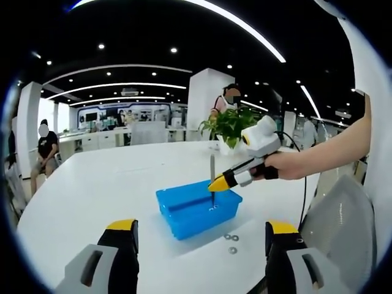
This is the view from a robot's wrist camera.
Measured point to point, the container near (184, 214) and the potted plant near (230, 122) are 600 mm apart.
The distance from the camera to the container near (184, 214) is 285 mm.
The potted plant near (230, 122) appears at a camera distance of 731 mm.
